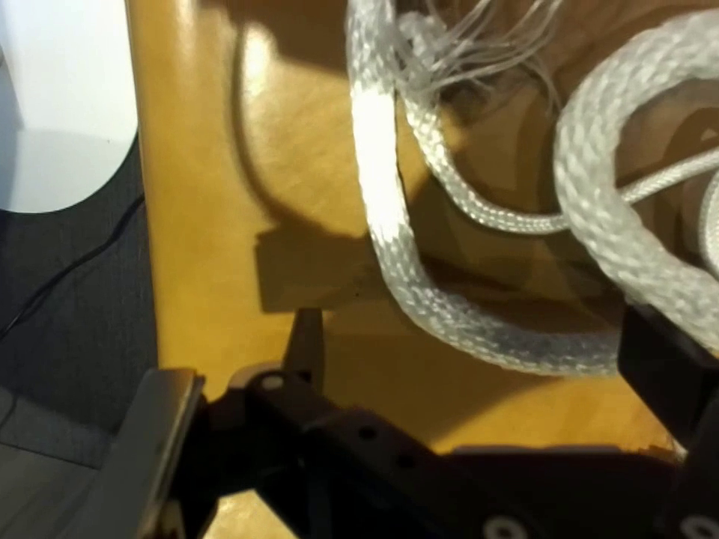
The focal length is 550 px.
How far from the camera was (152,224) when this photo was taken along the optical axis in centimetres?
20.9

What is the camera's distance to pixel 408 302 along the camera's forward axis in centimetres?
19.3

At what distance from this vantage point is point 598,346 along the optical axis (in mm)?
188

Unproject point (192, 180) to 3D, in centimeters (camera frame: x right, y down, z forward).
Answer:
(-5.9, -3.2, 19.8)

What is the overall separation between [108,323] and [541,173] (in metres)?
1.185

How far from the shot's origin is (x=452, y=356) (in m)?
0.210

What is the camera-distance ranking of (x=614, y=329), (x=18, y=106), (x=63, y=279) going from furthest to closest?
1. (x=63, y=279)
2. (x=18, y=106)
3. (x=614, y=329)

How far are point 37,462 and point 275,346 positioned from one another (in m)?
1.398

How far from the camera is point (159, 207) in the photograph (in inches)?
8.07

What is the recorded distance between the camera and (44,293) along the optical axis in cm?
120.5

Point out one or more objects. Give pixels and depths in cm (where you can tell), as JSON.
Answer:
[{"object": "white rope", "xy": [589, 180]}, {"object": "chair seat", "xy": [219, 262], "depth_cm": 20.9}]

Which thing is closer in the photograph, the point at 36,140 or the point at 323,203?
the point at 323,203

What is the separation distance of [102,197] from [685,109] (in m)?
1.110

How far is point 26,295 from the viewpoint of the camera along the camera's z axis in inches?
47.96

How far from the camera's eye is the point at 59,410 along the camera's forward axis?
1.304 metres

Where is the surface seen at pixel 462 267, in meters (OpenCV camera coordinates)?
(0.037, -0.001, 0.197)

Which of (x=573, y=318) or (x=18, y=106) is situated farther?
(x=18, y=106)
